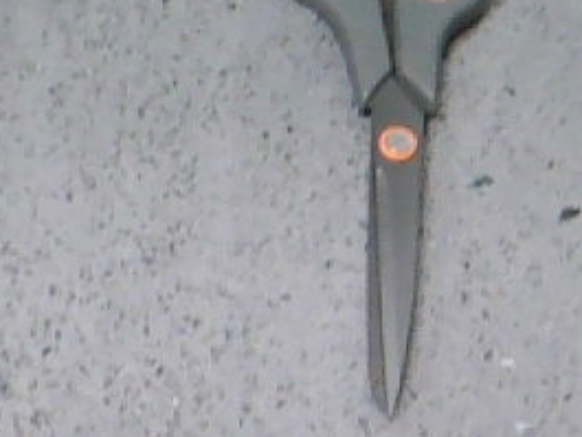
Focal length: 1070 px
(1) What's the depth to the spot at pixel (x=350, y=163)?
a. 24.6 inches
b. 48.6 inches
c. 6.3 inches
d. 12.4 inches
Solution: d. 12.4 inches
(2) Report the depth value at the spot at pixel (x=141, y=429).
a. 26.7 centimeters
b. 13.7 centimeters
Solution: a. 26.7 centimeters
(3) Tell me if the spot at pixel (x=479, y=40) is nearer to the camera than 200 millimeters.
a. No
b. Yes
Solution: a. No
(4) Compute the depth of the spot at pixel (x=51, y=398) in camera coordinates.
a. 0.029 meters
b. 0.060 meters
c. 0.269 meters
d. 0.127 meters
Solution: c. 0.269 meters
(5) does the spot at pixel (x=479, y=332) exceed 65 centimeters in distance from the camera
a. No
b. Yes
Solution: a. No
